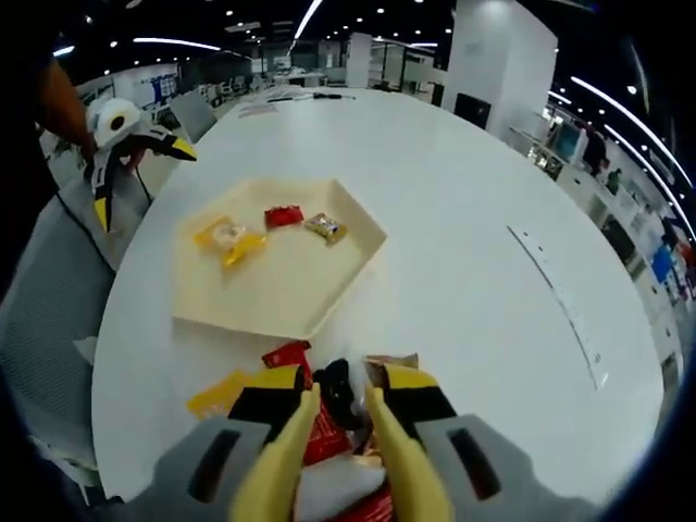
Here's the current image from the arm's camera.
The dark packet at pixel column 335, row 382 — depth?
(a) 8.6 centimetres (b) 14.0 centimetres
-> (b) 14.0 centimetres
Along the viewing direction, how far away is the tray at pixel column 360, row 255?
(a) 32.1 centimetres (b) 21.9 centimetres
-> (b) 21.9 centimetres
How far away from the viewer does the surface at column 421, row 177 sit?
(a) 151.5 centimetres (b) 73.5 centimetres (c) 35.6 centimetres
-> (c) 35.6 centimetres
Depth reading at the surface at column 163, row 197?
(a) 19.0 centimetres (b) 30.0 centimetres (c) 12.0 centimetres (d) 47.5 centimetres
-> (b) 30.0 centimetres
